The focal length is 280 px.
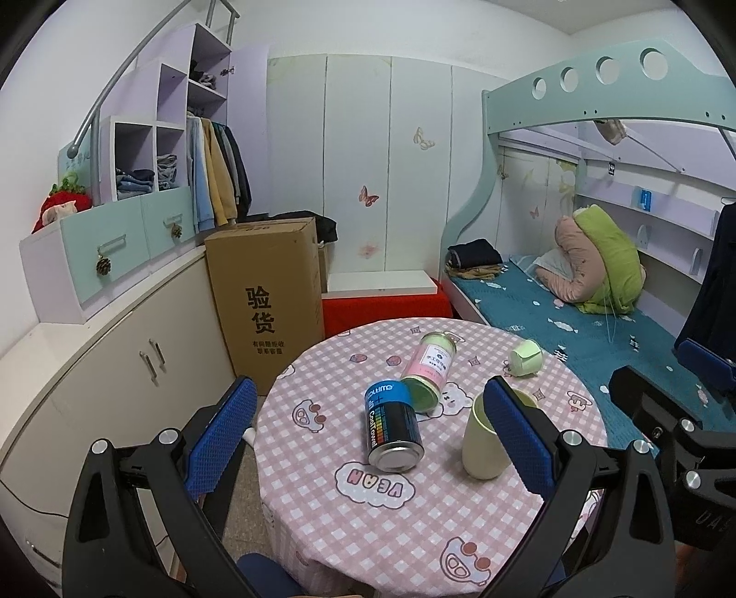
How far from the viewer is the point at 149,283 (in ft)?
2.432

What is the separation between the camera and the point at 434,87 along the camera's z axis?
139.7 centimetres

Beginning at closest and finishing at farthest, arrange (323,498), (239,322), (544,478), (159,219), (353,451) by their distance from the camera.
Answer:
(544,478)
(323,498)
(353,451)
(159,219)
(239,322)

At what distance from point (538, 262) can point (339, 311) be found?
1292 mm

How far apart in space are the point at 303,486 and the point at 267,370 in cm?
110.0

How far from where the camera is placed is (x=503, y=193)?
170.9 cm

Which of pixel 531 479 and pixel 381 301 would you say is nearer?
pixel 531 479

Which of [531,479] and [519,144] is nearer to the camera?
[531,479]

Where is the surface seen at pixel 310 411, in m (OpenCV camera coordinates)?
(-0.087, 0.171, 0.403)

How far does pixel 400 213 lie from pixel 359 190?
0.300 meters

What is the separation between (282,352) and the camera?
1.257 m

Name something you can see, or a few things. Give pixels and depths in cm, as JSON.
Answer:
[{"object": "table", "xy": [322, 475], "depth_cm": 30.0}, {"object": "cup", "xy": [481, 449], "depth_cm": 25.4}]

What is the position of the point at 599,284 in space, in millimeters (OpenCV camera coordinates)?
(1250, -85, 1162)

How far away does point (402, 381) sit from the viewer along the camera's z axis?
387 millimetres

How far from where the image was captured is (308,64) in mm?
1279

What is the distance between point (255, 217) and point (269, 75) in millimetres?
952

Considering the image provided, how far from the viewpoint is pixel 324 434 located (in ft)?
1.194

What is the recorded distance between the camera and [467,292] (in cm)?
150.7
